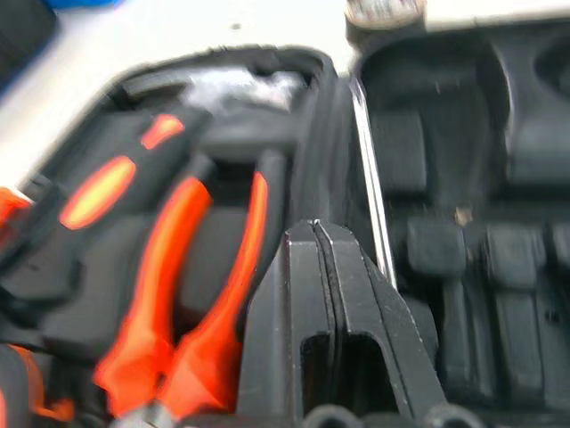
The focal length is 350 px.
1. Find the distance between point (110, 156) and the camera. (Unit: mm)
169
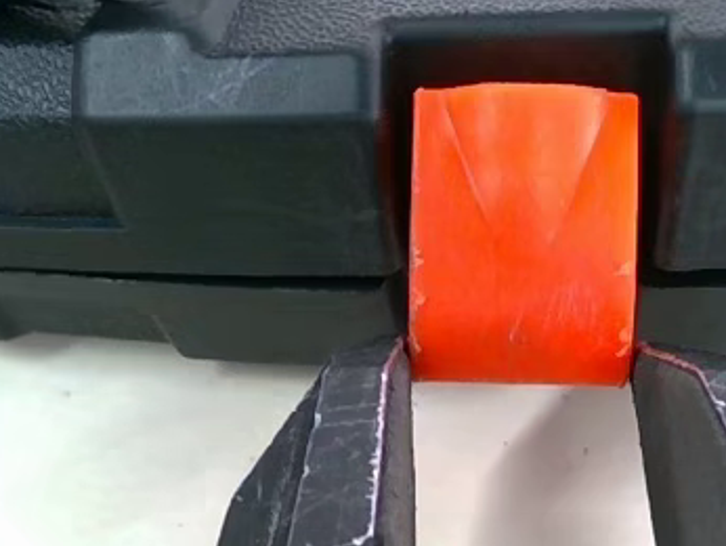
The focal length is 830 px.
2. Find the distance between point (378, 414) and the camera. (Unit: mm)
79
